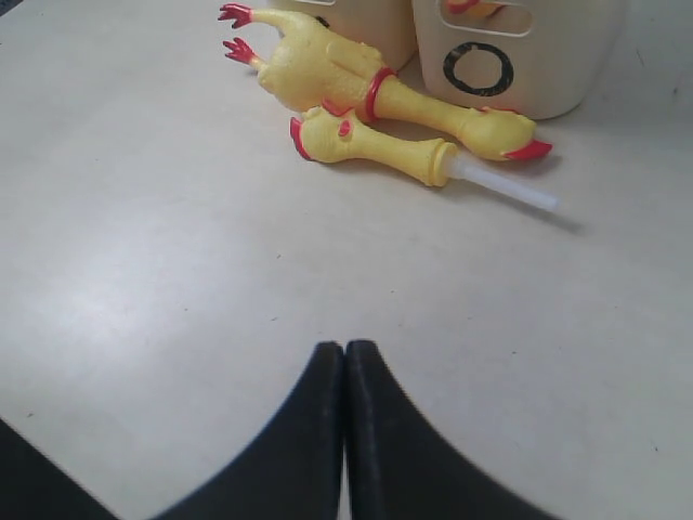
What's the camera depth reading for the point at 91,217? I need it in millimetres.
531 millimeters
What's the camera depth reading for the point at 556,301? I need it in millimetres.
384 millimeters
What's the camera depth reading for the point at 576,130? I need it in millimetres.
481 millimeters
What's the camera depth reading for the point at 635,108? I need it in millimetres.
484 millimeters
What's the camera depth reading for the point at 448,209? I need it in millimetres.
452 millimeters
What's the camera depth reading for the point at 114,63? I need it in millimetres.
706 millimeters
